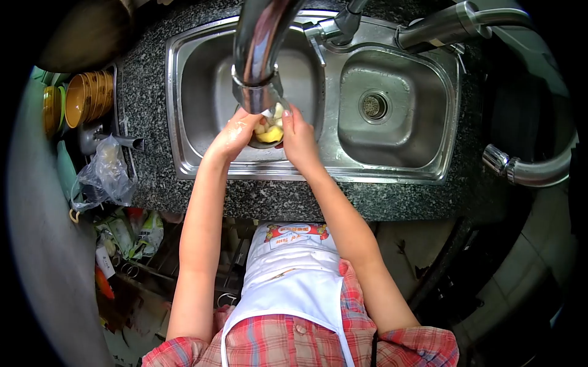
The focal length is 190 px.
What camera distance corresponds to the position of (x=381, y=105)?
508 mm

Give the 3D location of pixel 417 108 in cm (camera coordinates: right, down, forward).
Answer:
(36.2, -24.7, 44.6)

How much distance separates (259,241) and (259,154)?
25.0 centimetres

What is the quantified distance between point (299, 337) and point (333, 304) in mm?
82

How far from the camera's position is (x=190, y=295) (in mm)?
216

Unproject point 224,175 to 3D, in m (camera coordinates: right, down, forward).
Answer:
(-0.120, -0.025, 0.295)

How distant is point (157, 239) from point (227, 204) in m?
0.87

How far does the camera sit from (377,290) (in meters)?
0.25

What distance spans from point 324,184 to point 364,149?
236 mm

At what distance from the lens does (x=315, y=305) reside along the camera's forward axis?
205 millimetres

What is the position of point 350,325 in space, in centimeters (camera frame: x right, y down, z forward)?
(6.7, 17.0, 18.6)

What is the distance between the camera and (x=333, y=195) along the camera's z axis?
1.050ft

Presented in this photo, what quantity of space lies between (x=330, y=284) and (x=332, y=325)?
0.09m

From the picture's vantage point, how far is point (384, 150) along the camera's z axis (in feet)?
1.58

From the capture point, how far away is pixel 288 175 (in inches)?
15.95

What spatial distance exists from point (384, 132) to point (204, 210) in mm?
514

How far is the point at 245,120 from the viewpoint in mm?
274

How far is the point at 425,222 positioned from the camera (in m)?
0.73
